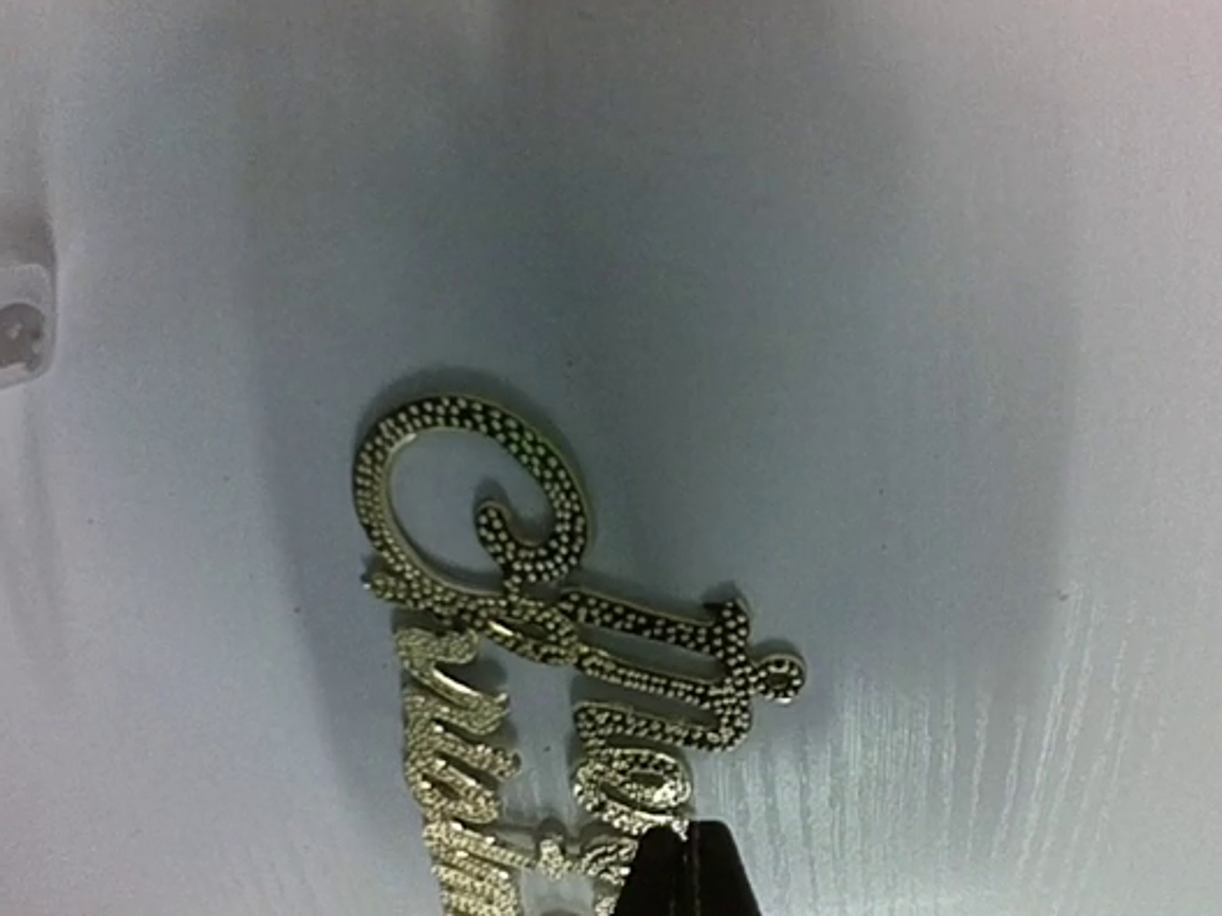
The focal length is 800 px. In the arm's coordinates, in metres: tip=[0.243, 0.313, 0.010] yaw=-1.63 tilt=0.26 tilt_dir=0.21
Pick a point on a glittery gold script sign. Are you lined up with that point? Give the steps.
Glittery gold script sign: at (629, 782)
Where the gripper would land: (695, 796)
Offset right in the image ≈ -0.009 m
Offset up in the image ≈ 0.002 m
Image right, in the arm's axes = (cos(yaw), sin(yaw)) = (cos(-1.63), sin(-1.63)) = (-0.059, -0.998)
Image up, in the arm's axes = (-sin(yaw), cos(yaw)) = (0.998, -0.059)
Move = offset right * image right + offset up * image up = -0.009 * (-0.059, -0.998) + 0.002 * (0.998, -0.059) = (0.003, 0.009) m
Target = tip + move = (0.243, 0.313) + (0.003, 0.009) = (0.246, 0.322) m
Distance to move = sqrt(0.003^2 + 0.009^2) = 0.009 m
Lined up (within 0.02 m)? 0.009 < 0.02, so yes
